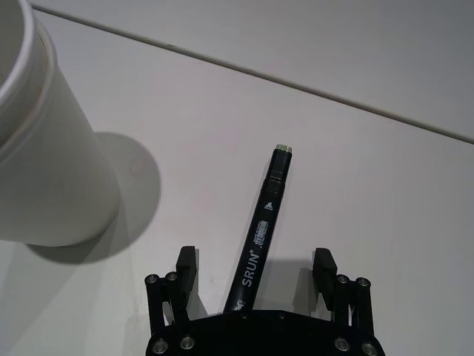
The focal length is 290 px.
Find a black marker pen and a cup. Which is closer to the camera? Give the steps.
Black marker pen: pixel (244, 288), depth ≈ 16.6 cm
Cup: pixel (60, 193), depth ≈ 12.4 cm
Comparison: 12.4 < 16.6
Closer: cup
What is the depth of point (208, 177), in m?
0.21
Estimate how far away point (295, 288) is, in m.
0.18
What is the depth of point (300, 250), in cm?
19.2
